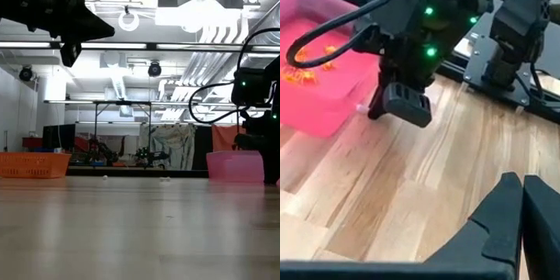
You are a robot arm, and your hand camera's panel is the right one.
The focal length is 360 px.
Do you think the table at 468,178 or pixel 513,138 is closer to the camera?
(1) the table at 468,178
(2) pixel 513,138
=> (1)
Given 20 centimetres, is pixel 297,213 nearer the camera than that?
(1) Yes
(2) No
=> (2)
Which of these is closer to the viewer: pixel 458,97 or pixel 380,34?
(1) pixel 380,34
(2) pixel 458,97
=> (1)
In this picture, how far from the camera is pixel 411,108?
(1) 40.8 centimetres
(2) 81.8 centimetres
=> (1)
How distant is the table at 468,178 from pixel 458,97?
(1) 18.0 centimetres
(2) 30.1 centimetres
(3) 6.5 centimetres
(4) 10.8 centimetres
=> (1)
